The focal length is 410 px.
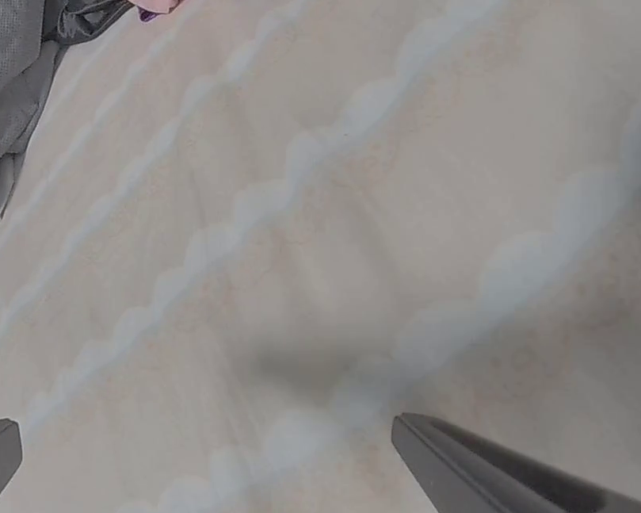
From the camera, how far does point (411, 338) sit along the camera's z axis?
11.9 cm

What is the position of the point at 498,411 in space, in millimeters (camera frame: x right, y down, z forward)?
(47, 39, 105)

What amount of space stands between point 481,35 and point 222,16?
14.0cm

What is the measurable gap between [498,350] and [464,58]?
3.63 inches

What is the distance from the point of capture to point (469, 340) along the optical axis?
0.369 feet

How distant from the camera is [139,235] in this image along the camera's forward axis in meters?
0.180

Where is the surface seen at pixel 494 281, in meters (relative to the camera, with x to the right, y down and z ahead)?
(0.048, 0.007, 0.114)

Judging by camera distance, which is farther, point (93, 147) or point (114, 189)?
point (93, 147)

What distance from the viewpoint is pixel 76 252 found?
0.201m

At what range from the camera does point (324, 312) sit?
0.433 feet

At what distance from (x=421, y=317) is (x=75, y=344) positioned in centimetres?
16.4

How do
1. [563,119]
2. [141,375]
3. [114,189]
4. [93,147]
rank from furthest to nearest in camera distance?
1. [93,147]
2. [114,189]
3. [141,375]
4. [563,119]

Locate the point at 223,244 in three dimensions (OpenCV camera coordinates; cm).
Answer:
(-3.7, -0.4, 15.6)

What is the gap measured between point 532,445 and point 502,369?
0.068ft

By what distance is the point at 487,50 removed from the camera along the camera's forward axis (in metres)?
0.129

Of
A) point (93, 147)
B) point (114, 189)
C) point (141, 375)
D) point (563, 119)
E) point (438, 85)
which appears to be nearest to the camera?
point (563, 119)

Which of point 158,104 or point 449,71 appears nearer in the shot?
point 449,71

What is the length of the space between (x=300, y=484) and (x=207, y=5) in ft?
0.794

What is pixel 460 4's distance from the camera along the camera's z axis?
137 millimetres

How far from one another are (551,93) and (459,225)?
0.050 meters

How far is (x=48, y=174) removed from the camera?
0.797ft

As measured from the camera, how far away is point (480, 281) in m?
0.116

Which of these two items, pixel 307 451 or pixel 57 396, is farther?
pixel 57 396
